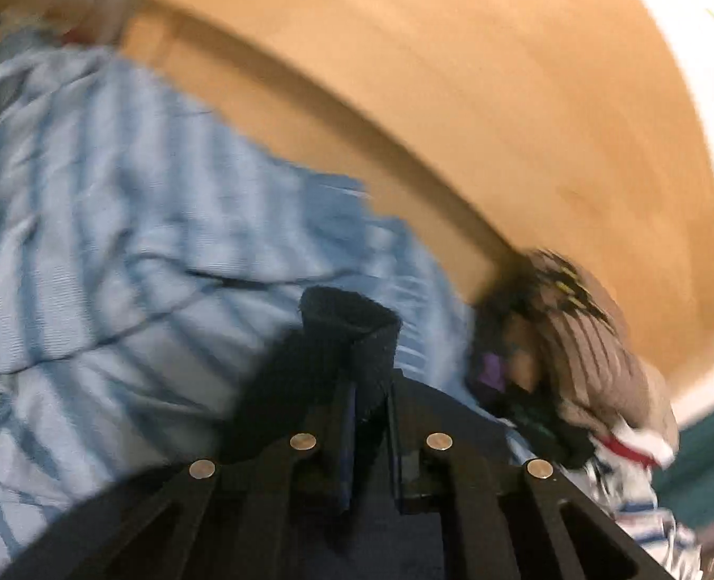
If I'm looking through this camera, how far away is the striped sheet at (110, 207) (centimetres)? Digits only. 16.0
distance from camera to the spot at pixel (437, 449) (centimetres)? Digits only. 7.4
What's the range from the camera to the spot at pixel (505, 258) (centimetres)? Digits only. 38.8
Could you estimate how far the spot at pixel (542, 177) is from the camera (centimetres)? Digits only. 30.0
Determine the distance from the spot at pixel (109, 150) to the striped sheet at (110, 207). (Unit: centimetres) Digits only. 4.8
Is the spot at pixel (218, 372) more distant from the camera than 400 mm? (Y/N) N
